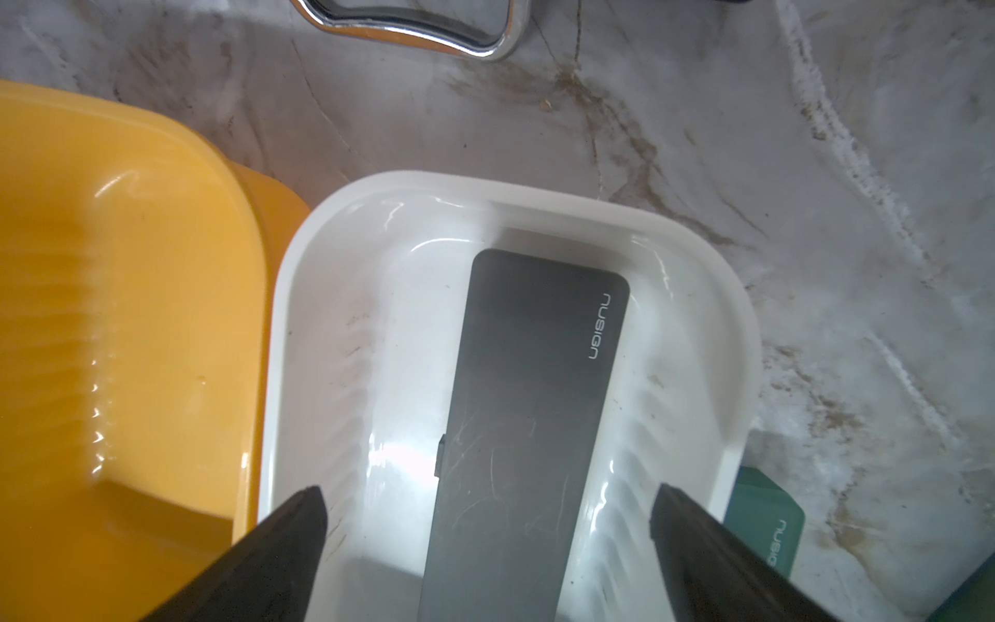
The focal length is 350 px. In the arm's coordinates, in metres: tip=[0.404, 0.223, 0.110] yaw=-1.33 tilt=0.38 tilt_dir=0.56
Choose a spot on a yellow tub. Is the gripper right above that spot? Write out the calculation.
Yellow tub: at (107, 322)
Where the gripper would land: (510, 413)
Error right in the picture ≈ -0.233 m
Error up in the picture ≈ 0.032 m
Picture right, in the arm's axes = (cos(yaw), sin(yaw)) = (cos(-1.33), sin(-1.33)) = (0.238, -0.971)
Picture up, in the arm's axes = (-sin(yaw), cos(yaw)) = (0.971, 0.238)
Move = error right × picture right + error up × picture up = -0.233 × (0.238, -0.971) + 0.032 × (0.971, 0.238) = (-0.024, 0.234) m
New position = tip + move = (0.404, 0.223) + (-0.024, 0.234) = (0.380, 0.457) m
Distance to move = √((-0.024)² + 0.234²) = 0.235 m
Lined up (within 0.02 m)? 0.235 ≥ 0.02, so no
